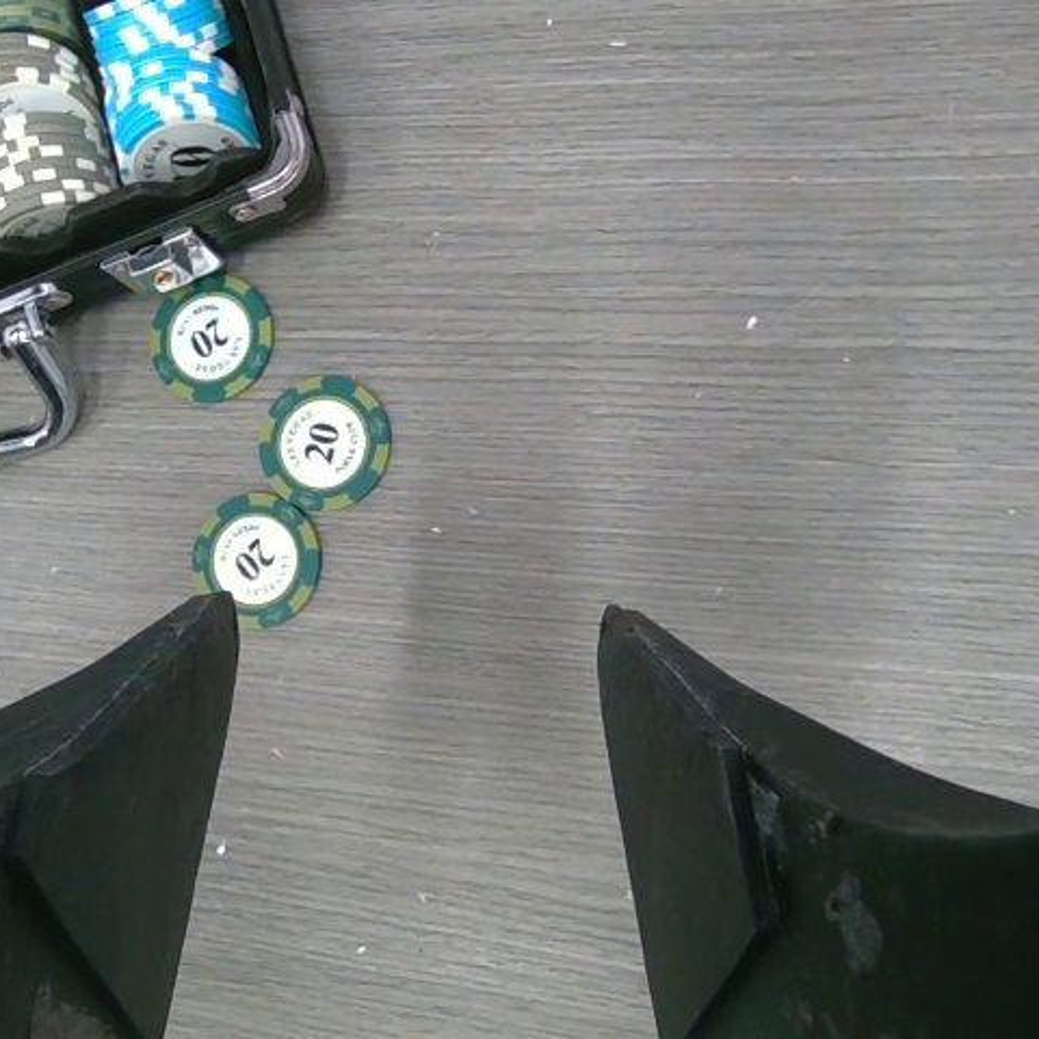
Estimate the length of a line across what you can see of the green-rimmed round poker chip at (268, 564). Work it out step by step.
Real span ~ 4.0 cm
Endpoints: (208, 517), (310, 597)
Span in pixels = sqrt((310 - 208)**2 + (597 - 517)**2) = 130 px
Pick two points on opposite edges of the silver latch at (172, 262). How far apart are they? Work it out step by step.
Real span ~ 2.7 cm
Endpoints: (122, 282), (209, 248)
Span in pixels = sqrt((209 - 122)**2 + (282 - 248)**2) = 93 px
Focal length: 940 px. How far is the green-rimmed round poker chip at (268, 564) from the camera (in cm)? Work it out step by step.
Distance from the camera = focal length * real span / span in pixels = 940 * 4.0 / 130 = 28.9 cm
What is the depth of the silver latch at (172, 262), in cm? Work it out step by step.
Distance from the camera = focal length * real span / span in pixels = 940 * 2.7 / 93 = 27.3 cm
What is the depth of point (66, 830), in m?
0.082
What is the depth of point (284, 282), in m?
0.284
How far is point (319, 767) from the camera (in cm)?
26.9
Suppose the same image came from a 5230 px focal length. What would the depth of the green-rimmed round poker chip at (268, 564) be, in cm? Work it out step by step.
Distance from the camera = focal length * real span / span in pixels = 5230 * 4.0 / 130 = 160.9 cm
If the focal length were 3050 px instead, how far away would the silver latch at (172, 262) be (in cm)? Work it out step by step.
Distance from the camera = focal length * real span / span in pixels = 3050 * 2.7 / 93 = 88.5 cm
